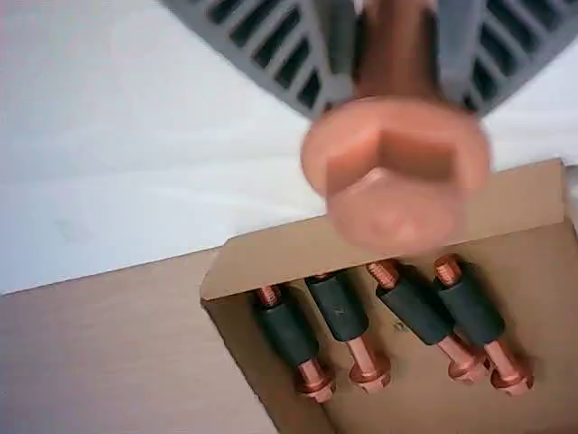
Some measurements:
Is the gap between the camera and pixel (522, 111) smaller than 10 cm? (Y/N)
N
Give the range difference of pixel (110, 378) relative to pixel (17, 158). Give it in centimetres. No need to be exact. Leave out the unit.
-4
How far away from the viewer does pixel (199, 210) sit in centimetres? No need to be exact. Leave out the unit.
30
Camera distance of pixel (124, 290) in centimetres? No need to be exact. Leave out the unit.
29
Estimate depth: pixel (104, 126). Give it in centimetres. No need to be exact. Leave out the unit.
30
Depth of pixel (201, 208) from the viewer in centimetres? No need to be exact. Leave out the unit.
30
